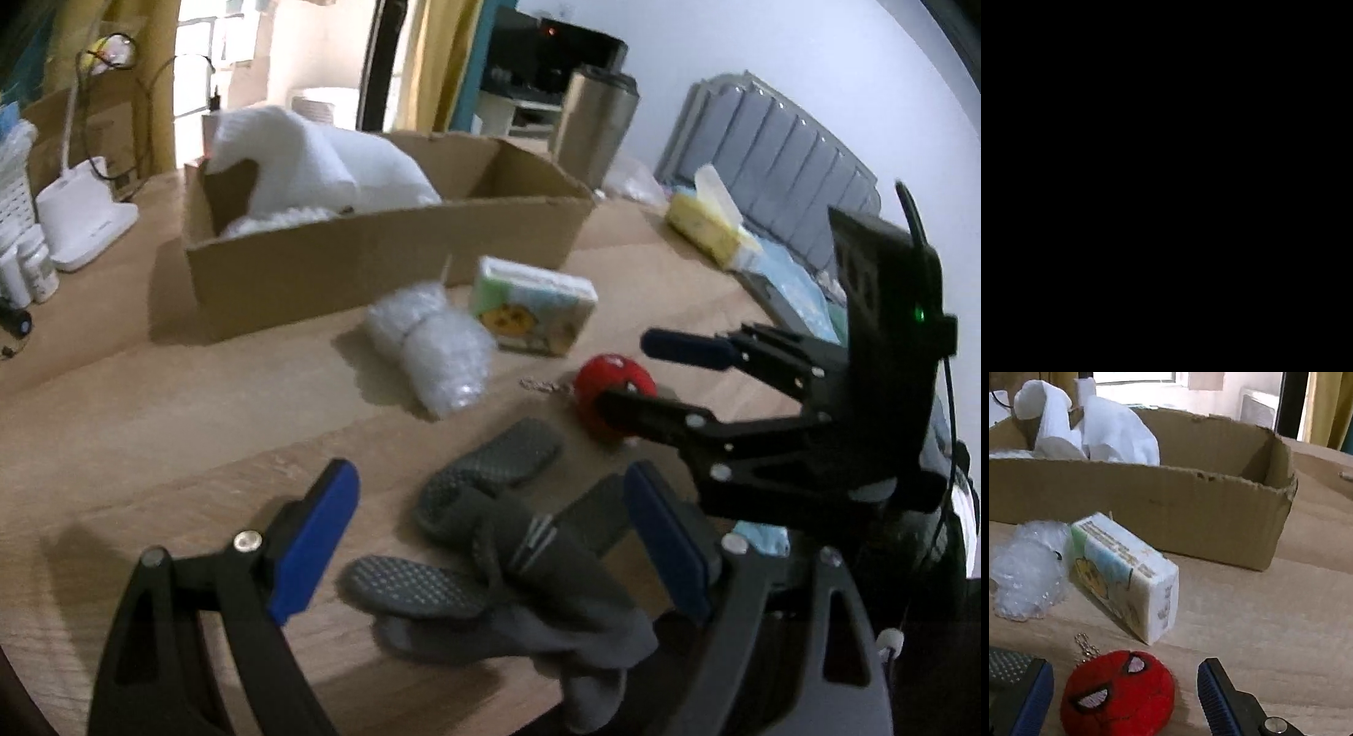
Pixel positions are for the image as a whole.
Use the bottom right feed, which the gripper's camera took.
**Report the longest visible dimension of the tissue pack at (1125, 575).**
I'd say 7.4 centimeters.

